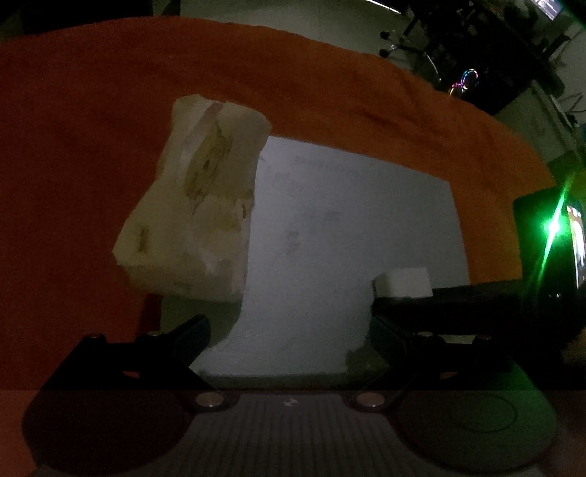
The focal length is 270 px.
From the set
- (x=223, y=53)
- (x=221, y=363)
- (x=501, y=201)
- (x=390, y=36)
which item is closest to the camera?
(x=221, y=363)

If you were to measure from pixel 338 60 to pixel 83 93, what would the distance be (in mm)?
436

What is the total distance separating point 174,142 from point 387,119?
0.370 metres

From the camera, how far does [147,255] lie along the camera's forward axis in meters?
0.136

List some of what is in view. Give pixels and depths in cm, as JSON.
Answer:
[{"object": "mat", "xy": [330, 220], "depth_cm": 26.6}, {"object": "tissue pack", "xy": [198, 206], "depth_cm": 15.8}, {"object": "white block", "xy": [403, 281], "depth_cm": 23.4}]

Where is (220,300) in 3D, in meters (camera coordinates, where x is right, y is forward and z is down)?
(-0.052, 0.204, 0.031)

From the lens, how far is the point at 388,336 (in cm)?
11.6

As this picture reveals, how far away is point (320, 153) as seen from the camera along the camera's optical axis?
290 millimetres

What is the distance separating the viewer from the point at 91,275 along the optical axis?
22.3 centimetres

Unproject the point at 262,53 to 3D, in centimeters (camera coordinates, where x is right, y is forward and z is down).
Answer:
(-4.4, 36.4, -33.9)

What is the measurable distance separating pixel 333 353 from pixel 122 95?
0.414 meters

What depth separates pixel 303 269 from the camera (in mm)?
242

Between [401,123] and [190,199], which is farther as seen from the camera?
[401,123]

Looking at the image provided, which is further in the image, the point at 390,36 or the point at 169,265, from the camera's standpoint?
the point at 390,36

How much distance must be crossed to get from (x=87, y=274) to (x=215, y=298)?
147 millimetres

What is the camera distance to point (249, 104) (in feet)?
1.070

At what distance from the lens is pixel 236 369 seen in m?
0.202

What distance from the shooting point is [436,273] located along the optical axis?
0.929ft
